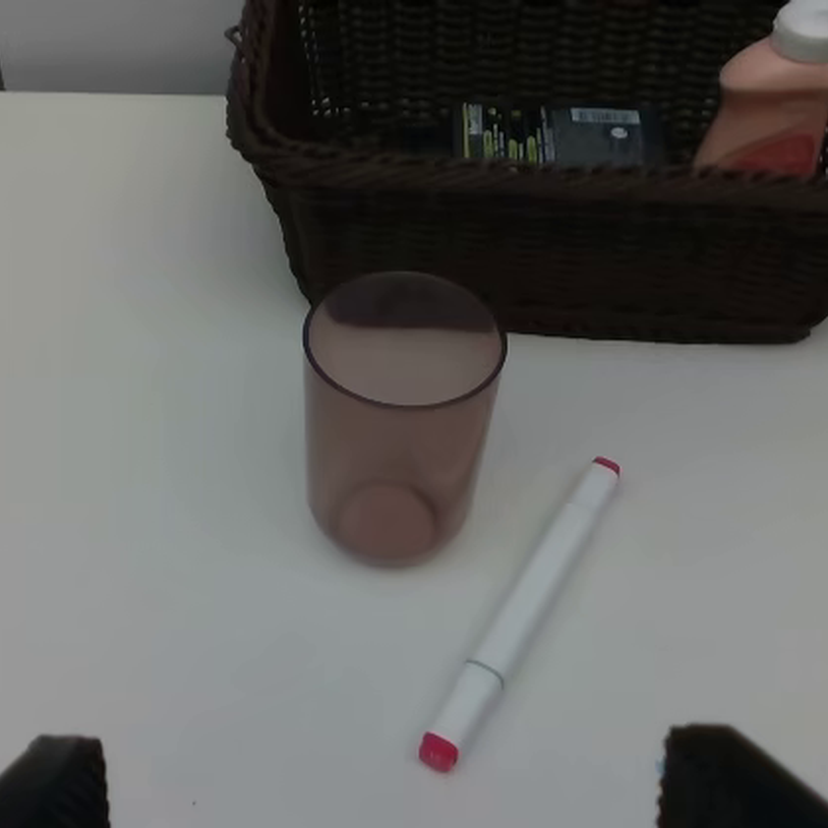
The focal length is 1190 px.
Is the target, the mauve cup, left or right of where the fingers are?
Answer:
Right
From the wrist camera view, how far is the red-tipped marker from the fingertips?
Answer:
31.7 centimeters
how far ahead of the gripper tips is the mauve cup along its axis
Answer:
25.9 centimeters
